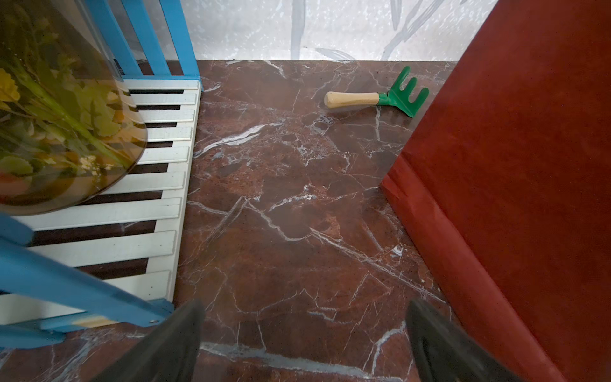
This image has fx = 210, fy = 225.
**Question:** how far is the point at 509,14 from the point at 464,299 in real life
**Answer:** ~0.185 metres

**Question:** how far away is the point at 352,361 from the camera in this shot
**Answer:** ~0.166 metres

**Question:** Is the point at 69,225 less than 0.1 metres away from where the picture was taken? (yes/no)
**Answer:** no

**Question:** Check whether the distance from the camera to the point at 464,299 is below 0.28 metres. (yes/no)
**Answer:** yes

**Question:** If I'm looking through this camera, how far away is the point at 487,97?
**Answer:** ~0.128 metres

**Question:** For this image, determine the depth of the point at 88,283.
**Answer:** ~0.090 metres

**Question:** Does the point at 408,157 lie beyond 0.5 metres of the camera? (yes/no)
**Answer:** no

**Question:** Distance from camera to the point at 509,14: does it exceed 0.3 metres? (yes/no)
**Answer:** no

